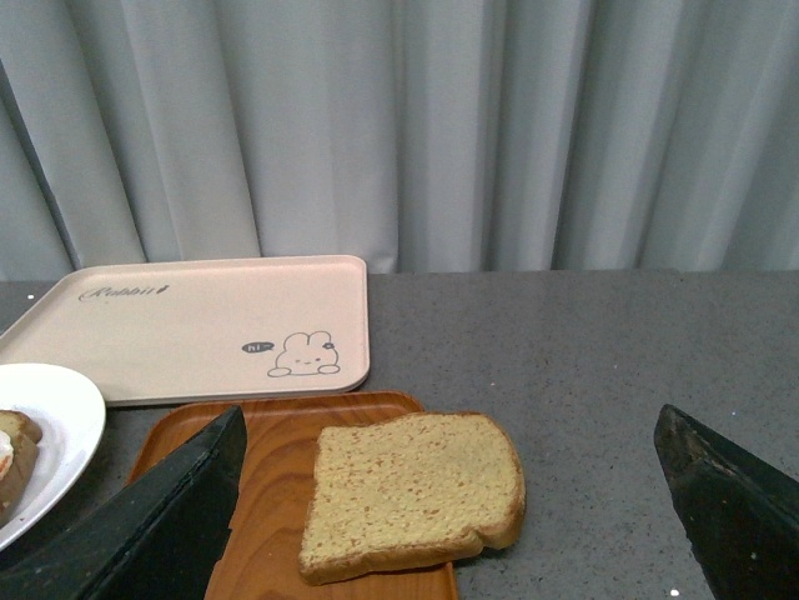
Is 90 centimetres more than the distance from the fingertips to the plate at [54, 394]?
=> Yes.
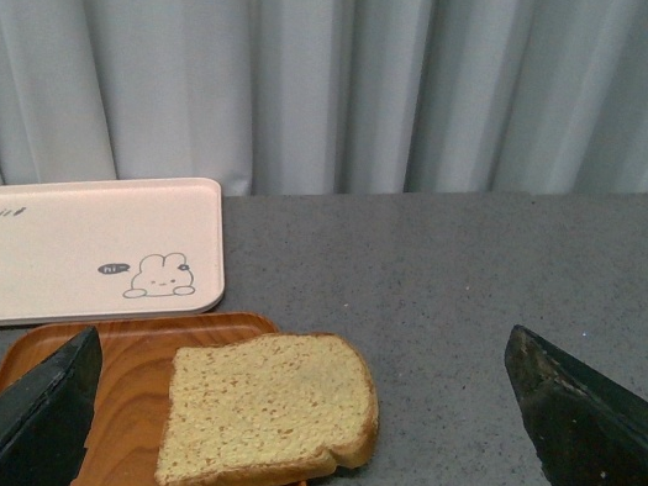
Is 10 centimetres more than the distance from the fingertips to the orange tray at [114, 484]?
=> No.
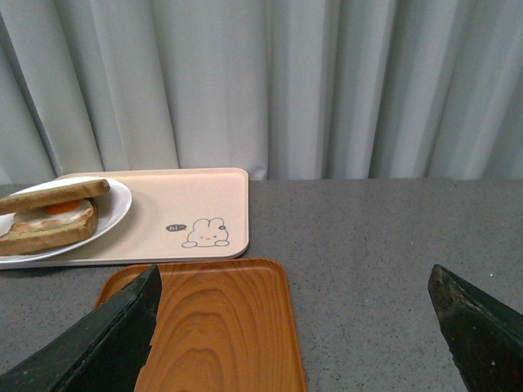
Is 20 centimetres more than the distance from the fingertips to the orange tray at [224, 336]?
=> No.
